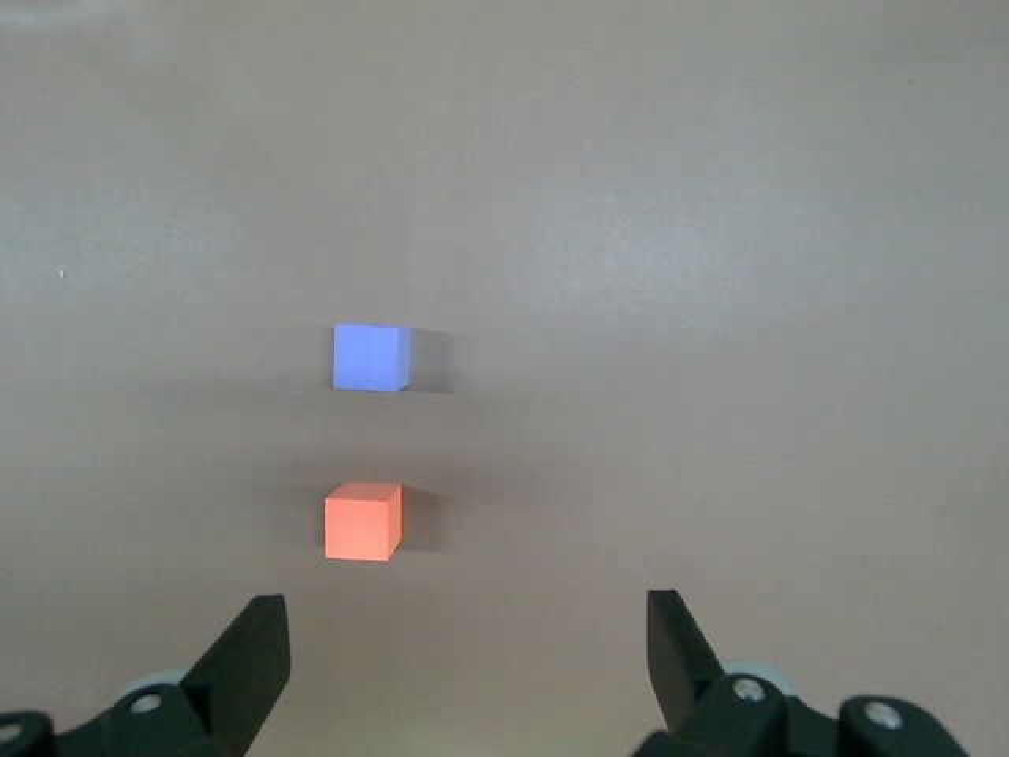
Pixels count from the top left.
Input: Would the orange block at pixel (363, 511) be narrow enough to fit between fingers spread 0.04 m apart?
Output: no
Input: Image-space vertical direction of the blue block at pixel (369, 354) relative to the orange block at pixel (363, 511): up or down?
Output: up
